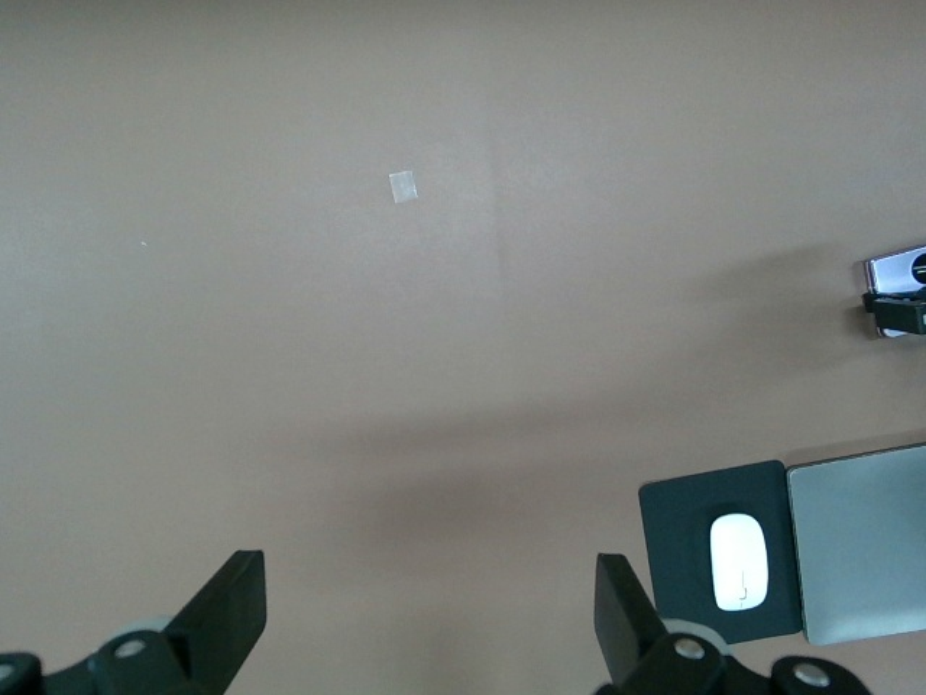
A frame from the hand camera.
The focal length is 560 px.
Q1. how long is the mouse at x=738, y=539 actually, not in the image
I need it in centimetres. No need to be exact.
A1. 11 cm

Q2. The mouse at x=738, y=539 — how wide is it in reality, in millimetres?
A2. 61 mm

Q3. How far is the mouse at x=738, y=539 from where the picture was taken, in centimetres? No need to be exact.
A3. 61 cm

